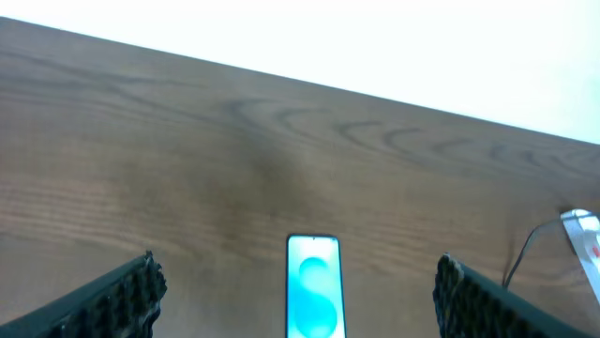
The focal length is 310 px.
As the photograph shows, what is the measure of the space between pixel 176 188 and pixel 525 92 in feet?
2.209

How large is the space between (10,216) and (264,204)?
0.307 m

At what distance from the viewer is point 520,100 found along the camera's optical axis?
0.625m

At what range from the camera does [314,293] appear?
1.295 ft

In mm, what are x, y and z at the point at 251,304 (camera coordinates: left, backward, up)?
(63, -378, -168)

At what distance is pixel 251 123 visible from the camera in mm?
514

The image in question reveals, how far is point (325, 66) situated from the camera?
1.862ft

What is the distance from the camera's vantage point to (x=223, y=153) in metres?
0.472

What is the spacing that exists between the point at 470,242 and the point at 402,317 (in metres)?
0.184

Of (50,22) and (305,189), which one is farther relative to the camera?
(50,22)

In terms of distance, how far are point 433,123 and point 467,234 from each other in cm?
23.4

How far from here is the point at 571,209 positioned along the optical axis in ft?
1.961

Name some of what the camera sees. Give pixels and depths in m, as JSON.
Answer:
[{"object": "white wall", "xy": [375, 38], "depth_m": 0.513}]

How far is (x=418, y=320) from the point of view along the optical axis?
417 mm

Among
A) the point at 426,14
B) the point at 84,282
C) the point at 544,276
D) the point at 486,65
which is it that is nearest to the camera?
the point at 84,282

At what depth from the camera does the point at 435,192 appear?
536 mm

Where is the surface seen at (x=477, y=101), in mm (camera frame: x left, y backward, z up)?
(-366, -632, 141)
